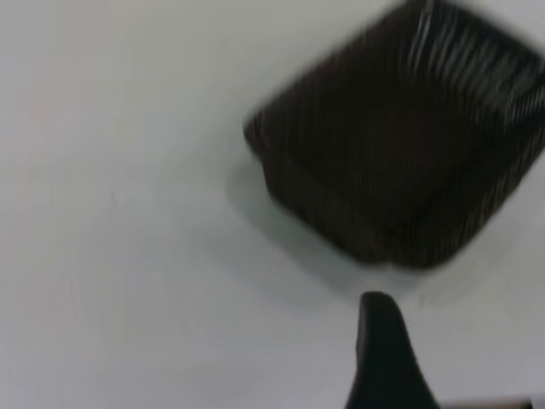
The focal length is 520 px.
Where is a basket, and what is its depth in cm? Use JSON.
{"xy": [400, 145], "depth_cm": 53.4}
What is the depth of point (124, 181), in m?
0.49
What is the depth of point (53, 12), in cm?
59.6
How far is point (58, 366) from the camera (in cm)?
40.7
